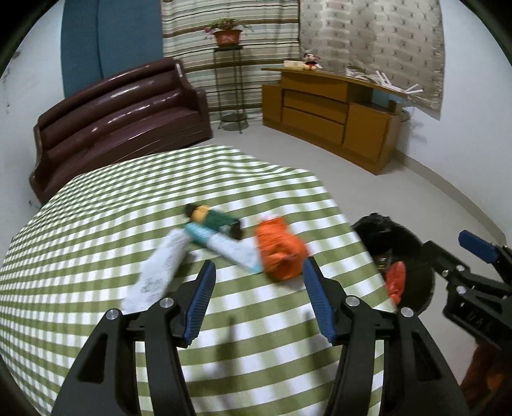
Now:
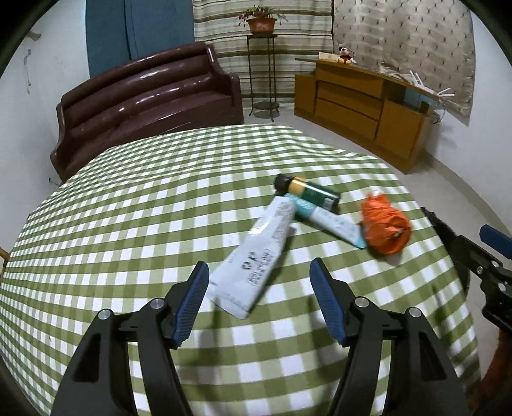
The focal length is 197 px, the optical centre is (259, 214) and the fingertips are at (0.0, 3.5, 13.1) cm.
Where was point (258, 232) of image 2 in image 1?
[153, 261]
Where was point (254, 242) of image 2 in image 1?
[150, 270]
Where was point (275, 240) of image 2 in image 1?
[166, 268]
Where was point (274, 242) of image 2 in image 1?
[165, 270]
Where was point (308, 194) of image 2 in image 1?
[209, 222]
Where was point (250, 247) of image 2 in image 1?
[148, 274]
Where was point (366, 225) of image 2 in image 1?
[260, 250]
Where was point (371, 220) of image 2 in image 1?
[259, 246]
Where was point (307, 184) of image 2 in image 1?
[208, 212]
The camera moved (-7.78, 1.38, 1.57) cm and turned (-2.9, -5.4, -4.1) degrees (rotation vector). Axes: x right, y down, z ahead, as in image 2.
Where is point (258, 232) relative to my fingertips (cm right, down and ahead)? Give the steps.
Match in image 1: (153, 261)
Lens distortion: too large to triangulate
Depth by eye: about 14.3 cm
Right of the camera = (x - centre x) * depth / focal length = (258 - 259) * 14.3 / 197 = -0.1 cm
Down from the camera = (y - centre y) * depth / focal length = (232 - 214) * 14.3 / 197 = 1.3 cm
Offset = (right, down, depth) - fingertips = (-0.1, 1.3, 14.3) - (0.0, 3.5, 13.1) = (-0.1, -2.2, 1.2) cm
Would the fingertips close on that exact spot? no
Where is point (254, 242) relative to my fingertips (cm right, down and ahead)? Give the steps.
Match in image 1: (150, 270)
Lens distortion: too large to triangulate
Depth by eye: about 14.0 cm
Right of the camera = (x - centre x) * depth / focal length = (254 - 259) * 14.0 / 197 = -0.4 cm
Down from the camera = (y - centre y) * depth / focal length = (242 - 214) * 14.0 / 197 = 2.0 cm
Offset = (right, down, depth) - fingertips = (-0.4, 2.0, 14.0) - (0.0, 3.5, 13.1) = (-0.4, -1.5, 0.9) cm
Would the fingertips close on that exact spot? maybe
